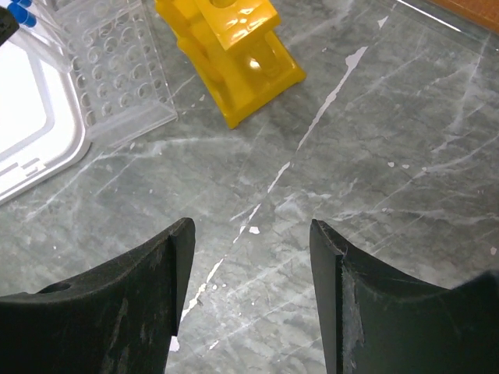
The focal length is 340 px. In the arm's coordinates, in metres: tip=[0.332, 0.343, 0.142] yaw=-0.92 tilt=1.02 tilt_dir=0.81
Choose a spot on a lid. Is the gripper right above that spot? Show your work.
Lid: at (9, 138)
Going straight down, the gripper lands at: (299, 228)
Offset right in the image ≈ -0.293 m
Offset up in the image ≈ 0.091 m
Image right, in the arm's axes = (cos(yaw), sin(yaw)) = (cos(-0.92), sin(-0.92)) = (0.606, -0.796)
Image up, in the arm's axes = (-sin(yaw), cos(yaw)) = (0.796, 0.606)
Move = offset right × image right + offset up × image up = -0.293 × (0.606, -0.796) + 0.091 × (0.796, 0.606) = (-0.105, 0.288) m
Target = tip + move = (0.332, 0.343) + (-0.105, 0.288) = (0.227, 0.631) m
Distance to move = √((-0.105)² + 0.288²) = 0.307 m
Lined up (within 0.02 m)? 0.307 ≥ 0.02, so no
